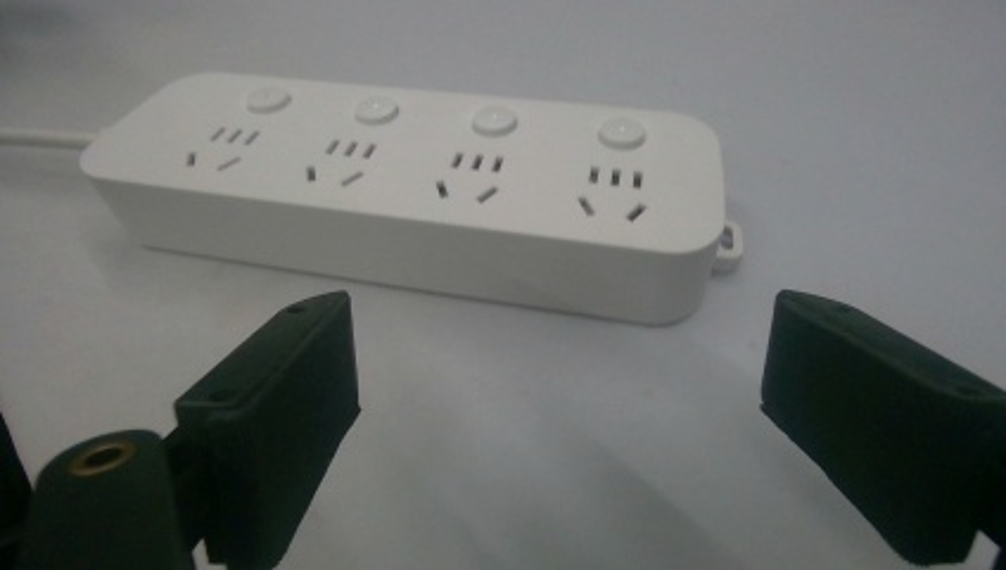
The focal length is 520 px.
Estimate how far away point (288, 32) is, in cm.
29.9
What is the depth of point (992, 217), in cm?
18.8
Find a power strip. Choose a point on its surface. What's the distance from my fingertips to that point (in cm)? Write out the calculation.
Where the fingertips would meet: at (543, 314), depth ≈ 11.2 cm
Power strip: at (511, 200), depth ≈ 14.6 cm
Forward = object depth − fingertip depth = 14.6 − 11.2 = 3.4 cm
Right of the fingertips ≈ -0.6 cm
Down from the fingertips ≈ -3.0 cm
Total distance = √(forward² + right² + down²) = √(3.4² + (-0.6)² + (-3.0)²) = 4.6 cm
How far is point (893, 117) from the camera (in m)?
0.231
